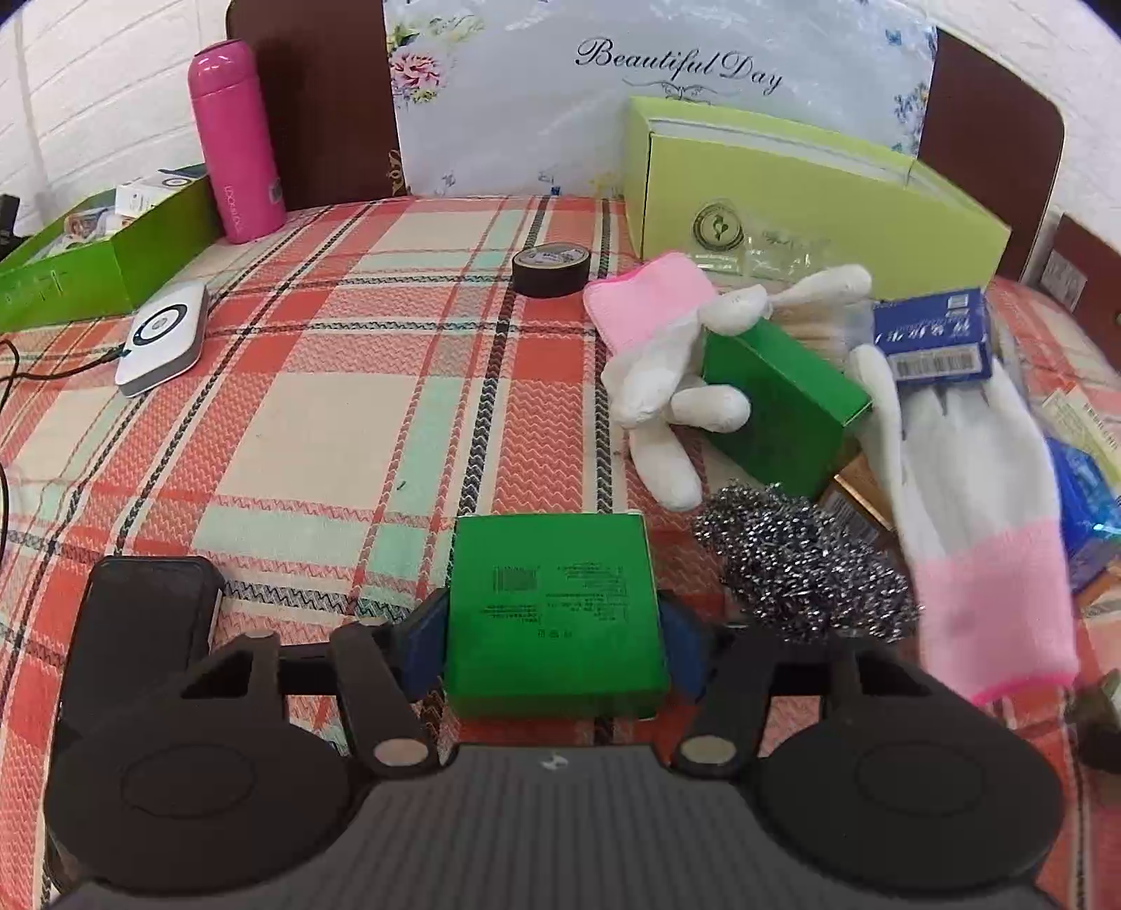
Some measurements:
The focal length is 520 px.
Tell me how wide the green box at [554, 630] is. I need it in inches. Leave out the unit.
2.1
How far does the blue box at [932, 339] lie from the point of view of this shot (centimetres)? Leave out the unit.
16.4
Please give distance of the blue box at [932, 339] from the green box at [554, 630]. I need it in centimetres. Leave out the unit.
18.3
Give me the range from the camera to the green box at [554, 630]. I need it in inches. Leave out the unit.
5.1
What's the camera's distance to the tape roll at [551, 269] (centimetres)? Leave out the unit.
27.0
